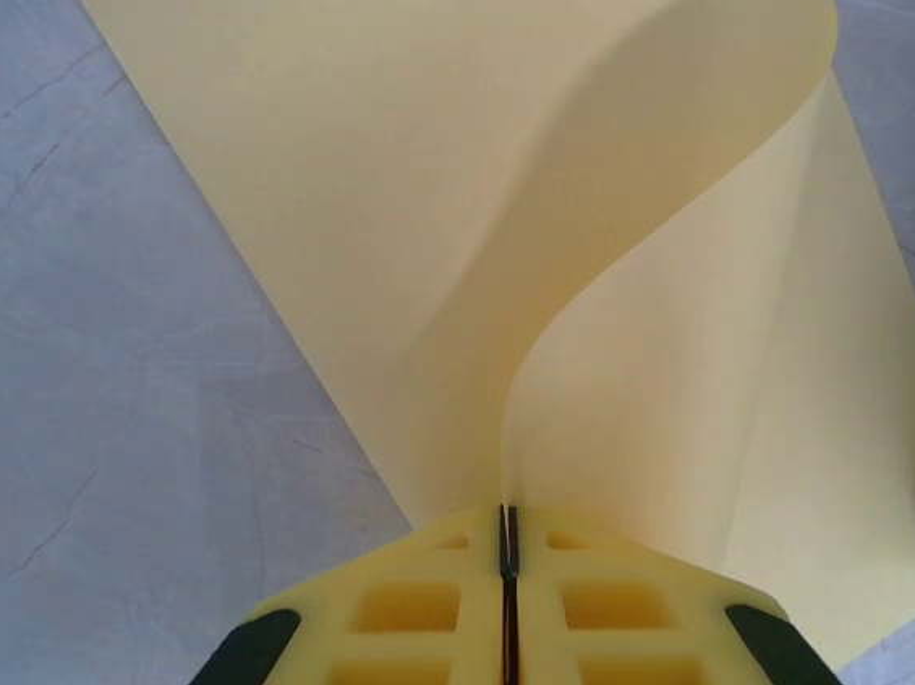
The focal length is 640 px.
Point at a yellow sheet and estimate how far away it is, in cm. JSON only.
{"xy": [530, 161], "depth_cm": 9.6}
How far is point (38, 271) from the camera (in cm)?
8.5
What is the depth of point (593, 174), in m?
0.10
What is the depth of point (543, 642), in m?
0.06
